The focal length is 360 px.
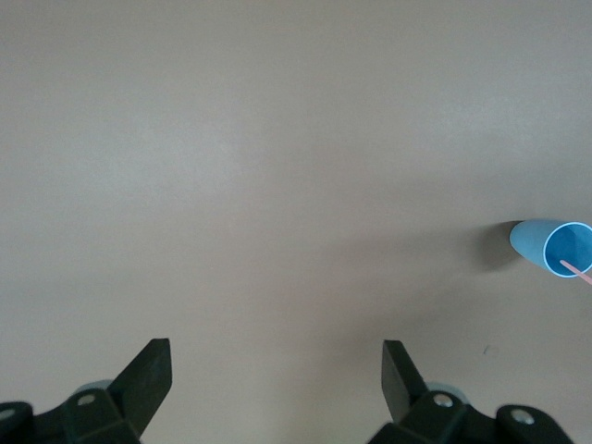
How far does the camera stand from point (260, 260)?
1.965 ft

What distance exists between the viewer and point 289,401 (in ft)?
2.088

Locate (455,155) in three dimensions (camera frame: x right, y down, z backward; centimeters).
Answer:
(25.2, -11.3, -57.4)

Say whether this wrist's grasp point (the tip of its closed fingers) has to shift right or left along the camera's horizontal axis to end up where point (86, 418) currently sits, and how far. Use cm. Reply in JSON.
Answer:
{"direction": "left", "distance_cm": 4.9}

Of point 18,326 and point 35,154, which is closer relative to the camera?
point 35,154

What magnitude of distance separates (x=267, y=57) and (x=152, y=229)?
333 millimetres

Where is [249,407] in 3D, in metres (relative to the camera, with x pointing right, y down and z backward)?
(-0.089, 0.325, -0.638)

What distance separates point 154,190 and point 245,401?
40.2 centimetres

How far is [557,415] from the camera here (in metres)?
0.638

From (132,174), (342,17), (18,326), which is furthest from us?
(18,326)

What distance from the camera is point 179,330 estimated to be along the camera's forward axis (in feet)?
2.026

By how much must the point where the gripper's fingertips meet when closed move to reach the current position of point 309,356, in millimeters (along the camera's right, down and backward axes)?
(29, 165, -459)

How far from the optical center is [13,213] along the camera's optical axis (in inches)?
23.20

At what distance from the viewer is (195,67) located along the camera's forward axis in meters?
0.555

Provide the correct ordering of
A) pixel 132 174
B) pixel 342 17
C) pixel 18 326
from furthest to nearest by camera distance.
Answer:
pixel 18 326
pixel 132 174
pixel 342 17

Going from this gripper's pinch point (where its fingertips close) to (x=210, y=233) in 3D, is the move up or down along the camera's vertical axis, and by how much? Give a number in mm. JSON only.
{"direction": "up", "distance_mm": 50}

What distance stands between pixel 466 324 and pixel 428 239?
0.166m

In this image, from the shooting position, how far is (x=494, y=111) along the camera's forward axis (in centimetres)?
56.3

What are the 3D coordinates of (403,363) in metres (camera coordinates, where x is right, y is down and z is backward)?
(0.038, 0.050, -0.129)

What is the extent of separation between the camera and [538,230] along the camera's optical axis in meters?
0.526

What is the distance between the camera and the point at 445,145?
57.1 cm

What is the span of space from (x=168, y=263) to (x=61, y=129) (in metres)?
0.273

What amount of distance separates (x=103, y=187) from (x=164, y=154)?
0.382 ft

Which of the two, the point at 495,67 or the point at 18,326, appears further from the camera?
the point at 18,326

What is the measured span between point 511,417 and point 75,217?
657mm

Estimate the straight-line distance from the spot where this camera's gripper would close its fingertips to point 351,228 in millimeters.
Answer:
441

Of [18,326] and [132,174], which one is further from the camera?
[18,326]
